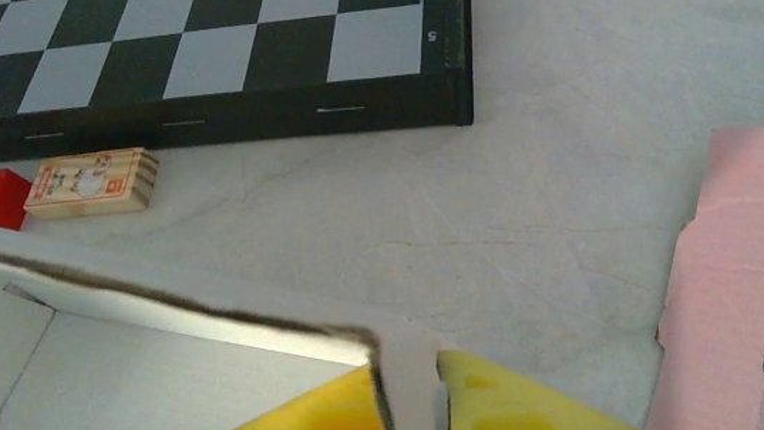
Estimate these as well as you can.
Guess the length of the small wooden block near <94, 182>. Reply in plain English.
Roughly 62 mm.
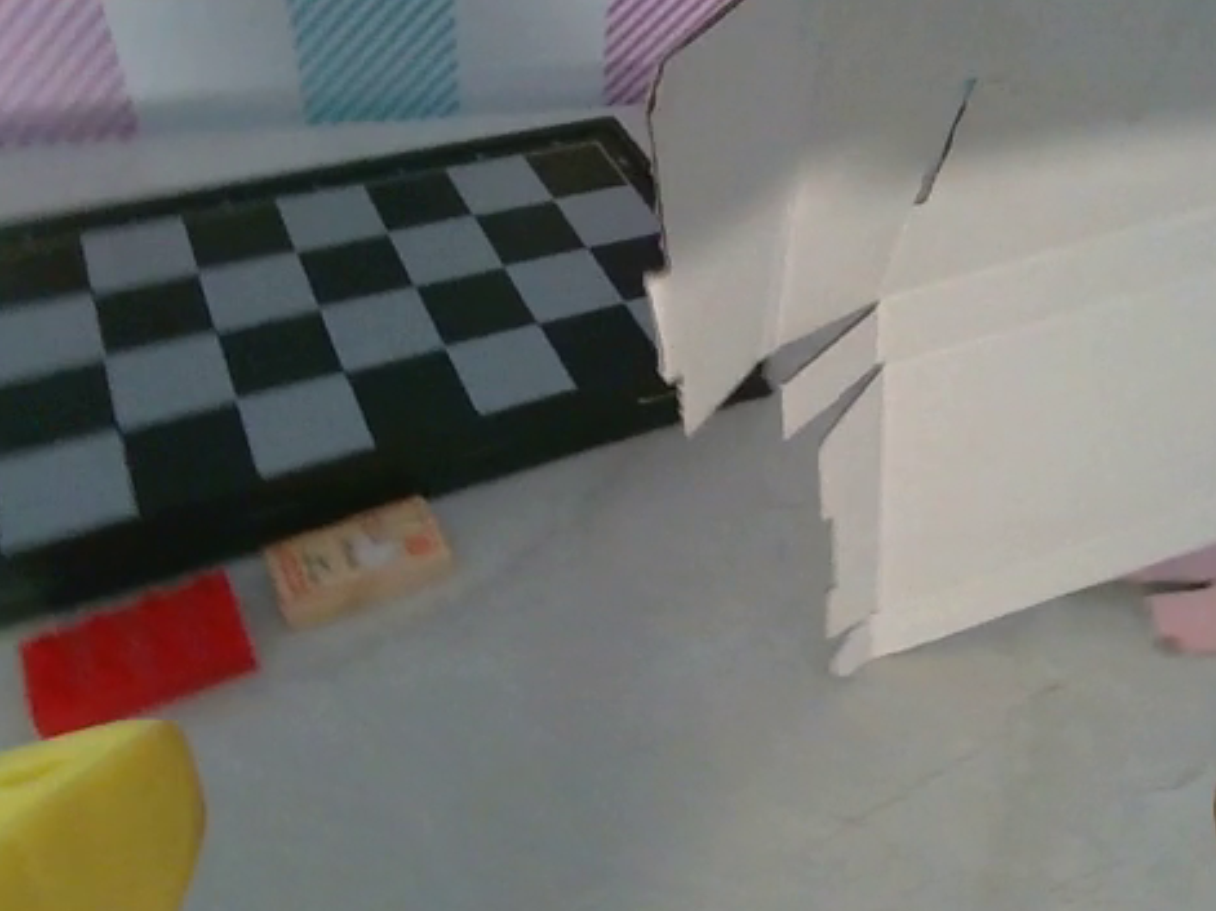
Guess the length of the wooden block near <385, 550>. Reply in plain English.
Roughly 58 mm.
